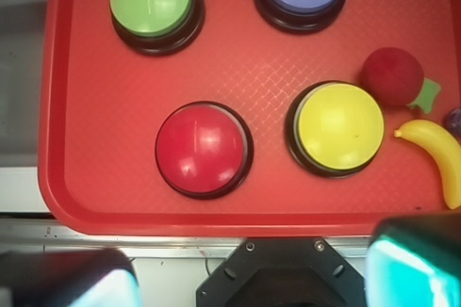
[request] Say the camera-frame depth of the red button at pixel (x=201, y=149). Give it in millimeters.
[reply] Maybe 242 mm.
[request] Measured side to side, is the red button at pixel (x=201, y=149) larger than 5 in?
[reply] no
